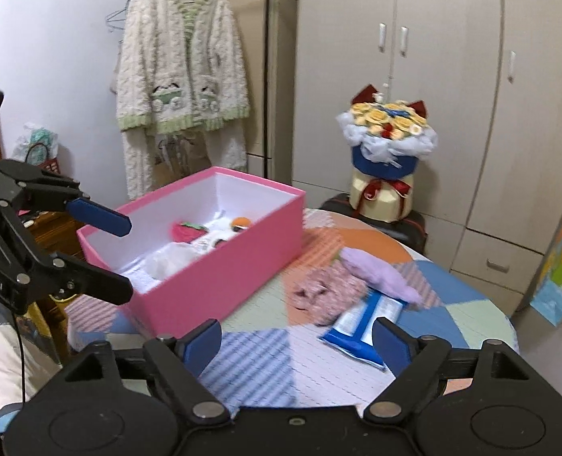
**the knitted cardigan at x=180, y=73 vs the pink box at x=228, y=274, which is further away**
The knitted cardigan.

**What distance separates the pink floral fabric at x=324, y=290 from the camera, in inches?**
14.9 inches.

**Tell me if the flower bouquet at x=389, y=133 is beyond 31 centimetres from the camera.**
Yes.

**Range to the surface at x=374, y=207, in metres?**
0.858 metres.

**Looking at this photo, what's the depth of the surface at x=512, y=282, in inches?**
34.7 inches.

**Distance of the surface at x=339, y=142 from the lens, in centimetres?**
105.1 centimetres.

